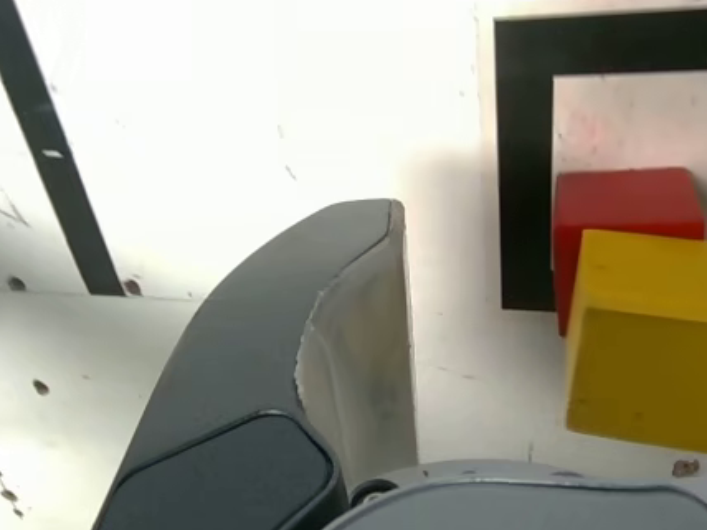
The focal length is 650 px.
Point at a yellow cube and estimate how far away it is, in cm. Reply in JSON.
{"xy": [666, 339], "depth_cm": 15.0}
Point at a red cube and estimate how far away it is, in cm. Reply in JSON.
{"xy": [628, 203], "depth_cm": 18.9}
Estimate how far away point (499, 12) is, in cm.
19.5
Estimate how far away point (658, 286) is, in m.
0.157
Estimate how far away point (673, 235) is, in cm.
17.7
